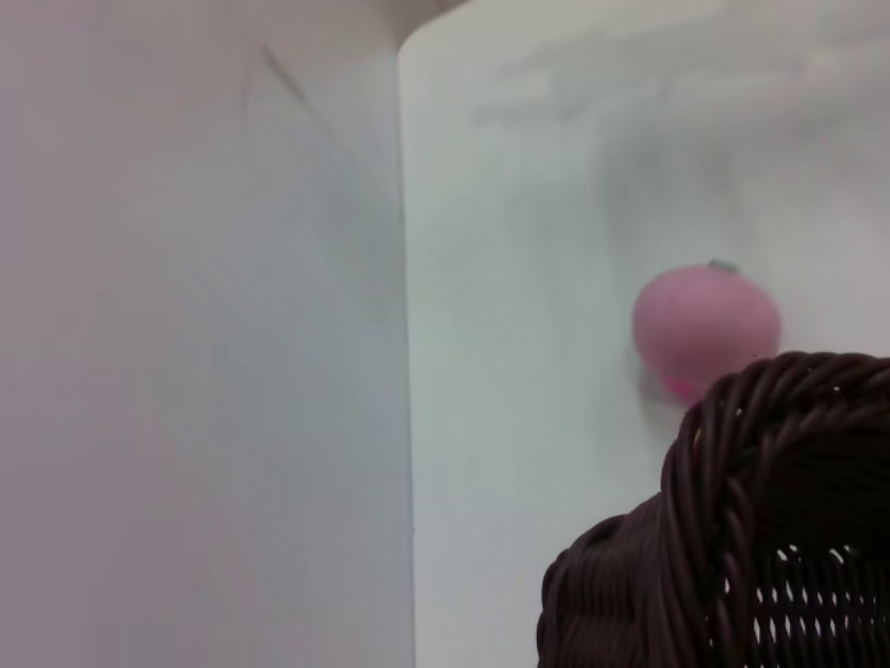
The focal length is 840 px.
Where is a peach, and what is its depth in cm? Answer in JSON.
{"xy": [705, 329], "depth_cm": 37.1}
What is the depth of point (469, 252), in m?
0.55
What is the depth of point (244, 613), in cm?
31.6
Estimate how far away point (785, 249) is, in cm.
44.0
